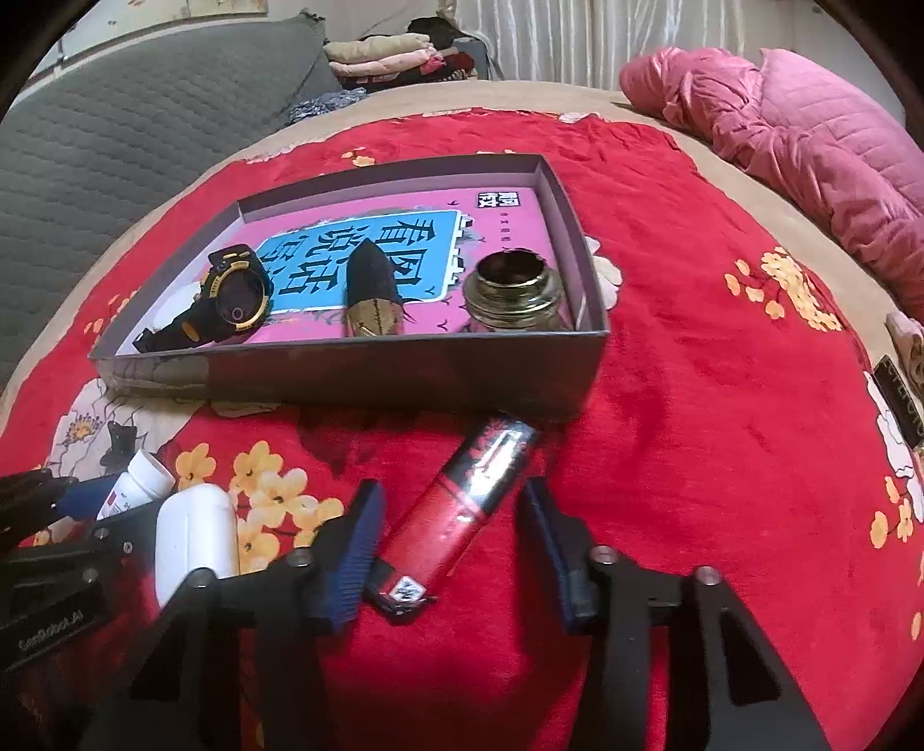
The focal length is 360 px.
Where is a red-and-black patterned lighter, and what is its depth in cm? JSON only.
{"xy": [457, 504], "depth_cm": 10.5}
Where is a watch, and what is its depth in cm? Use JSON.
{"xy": [232, 301], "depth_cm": 15.1}
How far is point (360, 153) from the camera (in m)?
0.330
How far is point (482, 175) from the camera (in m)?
0.255
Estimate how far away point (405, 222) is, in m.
0.229
